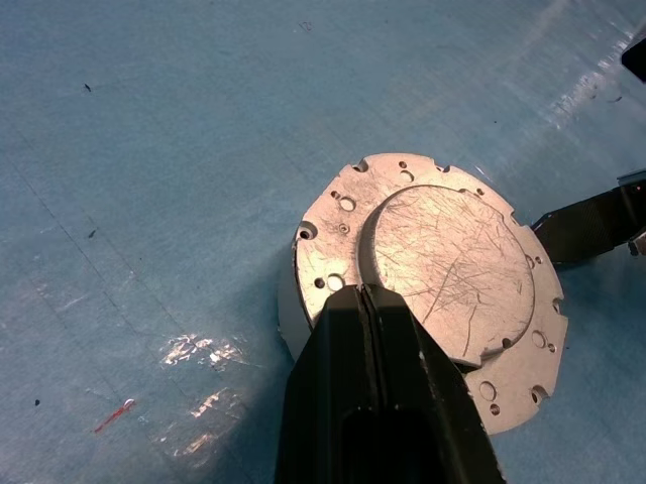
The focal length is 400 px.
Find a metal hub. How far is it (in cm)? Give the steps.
Position in the image: (402, 224)
Opposite edges: (296, 232), (564, 336)
Span in pixels = √((564 − 296)² + (336 − 232)²) = 287 px
Real span ≈ 8.9 cm
Distance = focal length × real span / span in pixels = 400 × 8.9 / 287 = 12.4 cm
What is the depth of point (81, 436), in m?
0.116
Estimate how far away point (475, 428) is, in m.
0.061
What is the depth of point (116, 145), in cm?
16.1
